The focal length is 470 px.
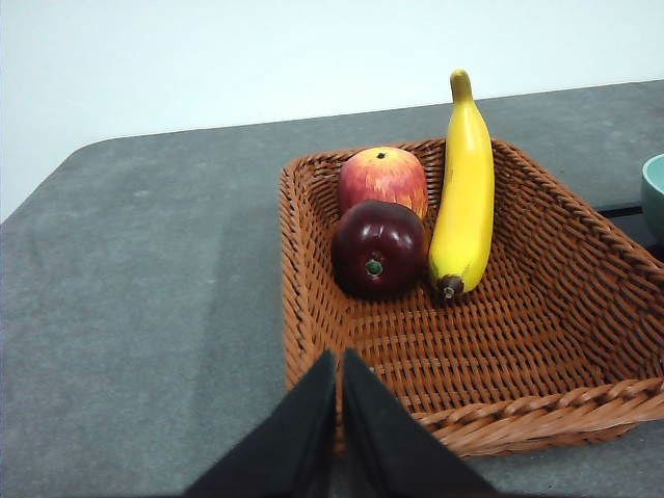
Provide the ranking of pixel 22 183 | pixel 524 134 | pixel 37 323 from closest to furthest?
pixel 37 323
pixel 524 134
pixel 22 183

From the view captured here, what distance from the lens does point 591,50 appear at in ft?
2.28

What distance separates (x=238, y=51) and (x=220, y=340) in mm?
462

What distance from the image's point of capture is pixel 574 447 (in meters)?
0.23

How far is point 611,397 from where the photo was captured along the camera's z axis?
0.18m

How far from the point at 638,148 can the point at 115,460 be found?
56.8cm

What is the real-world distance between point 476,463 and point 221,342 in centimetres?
16.8

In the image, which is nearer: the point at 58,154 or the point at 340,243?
the point at 340,243

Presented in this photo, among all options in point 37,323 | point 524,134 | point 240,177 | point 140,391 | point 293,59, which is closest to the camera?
point 140,391

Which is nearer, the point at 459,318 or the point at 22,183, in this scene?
the point at 459,318

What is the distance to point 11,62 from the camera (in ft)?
1.99

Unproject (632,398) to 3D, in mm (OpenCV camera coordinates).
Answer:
(114, 57, 179)

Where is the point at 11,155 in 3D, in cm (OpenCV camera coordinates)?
(-44.7, -13.1, 66.8)

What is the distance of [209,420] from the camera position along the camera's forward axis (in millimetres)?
256

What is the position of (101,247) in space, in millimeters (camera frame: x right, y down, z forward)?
(-202, -1, 420)

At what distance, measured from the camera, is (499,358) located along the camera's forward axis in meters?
0.27

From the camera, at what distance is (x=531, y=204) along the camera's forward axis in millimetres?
335

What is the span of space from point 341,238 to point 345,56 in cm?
44.4

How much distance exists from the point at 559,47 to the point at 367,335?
61.3cm

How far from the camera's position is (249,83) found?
65.8 centimetres

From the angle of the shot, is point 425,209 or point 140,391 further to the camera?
point 425,209

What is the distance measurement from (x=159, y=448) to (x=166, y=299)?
0.420 feet

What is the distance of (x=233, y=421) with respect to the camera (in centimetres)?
25.4
